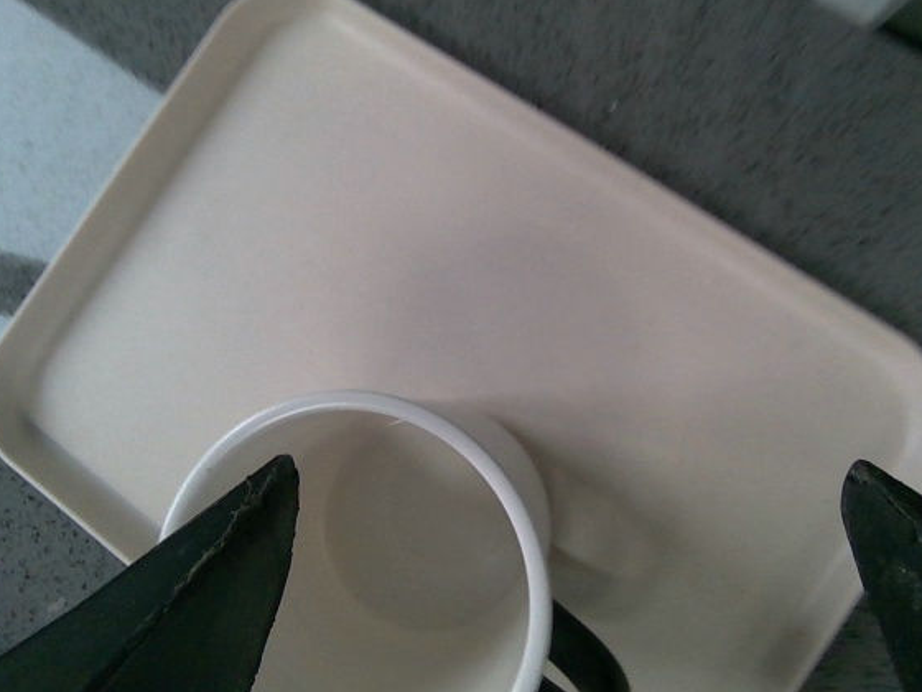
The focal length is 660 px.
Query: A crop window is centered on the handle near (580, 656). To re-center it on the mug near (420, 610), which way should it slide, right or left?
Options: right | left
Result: left
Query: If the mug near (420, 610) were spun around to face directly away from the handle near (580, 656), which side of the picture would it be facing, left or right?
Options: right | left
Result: left
